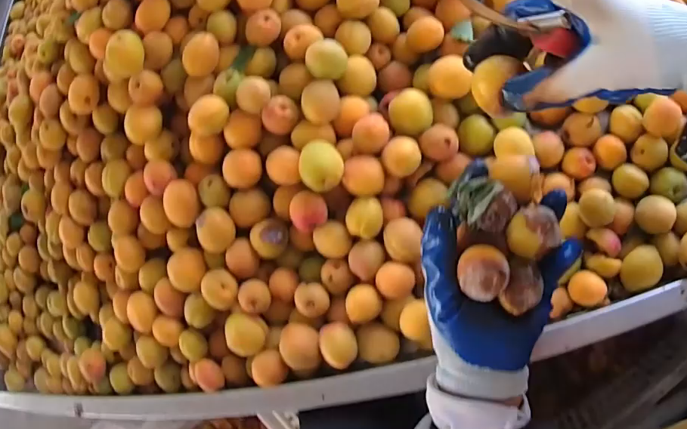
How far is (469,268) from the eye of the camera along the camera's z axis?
11.67 inches

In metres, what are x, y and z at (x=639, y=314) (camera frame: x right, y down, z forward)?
(0.252, 0.096, 0.342)

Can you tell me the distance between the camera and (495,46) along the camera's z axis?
262mm

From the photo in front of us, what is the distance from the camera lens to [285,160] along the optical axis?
0.448 m

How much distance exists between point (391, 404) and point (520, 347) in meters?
0.163

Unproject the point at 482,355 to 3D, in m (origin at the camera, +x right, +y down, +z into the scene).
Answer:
(0.096, 0.104, 0.316)

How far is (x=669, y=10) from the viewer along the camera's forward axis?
190 millimetres

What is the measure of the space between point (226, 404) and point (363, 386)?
165 mm

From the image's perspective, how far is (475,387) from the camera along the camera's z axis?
0.310 m

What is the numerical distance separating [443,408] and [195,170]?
34.2 centimetres

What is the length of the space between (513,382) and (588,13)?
264 mm

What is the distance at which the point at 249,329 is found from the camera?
45.0 centimetres

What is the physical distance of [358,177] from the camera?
431 mm

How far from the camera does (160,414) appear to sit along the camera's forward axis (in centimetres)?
49.8

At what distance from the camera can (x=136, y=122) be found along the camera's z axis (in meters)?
0.457

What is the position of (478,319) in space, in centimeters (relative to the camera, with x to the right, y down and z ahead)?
(9.3, 7.6, 31.5)

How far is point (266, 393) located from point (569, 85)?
397 mm

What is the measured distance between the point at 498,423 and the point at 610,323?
0.473ft
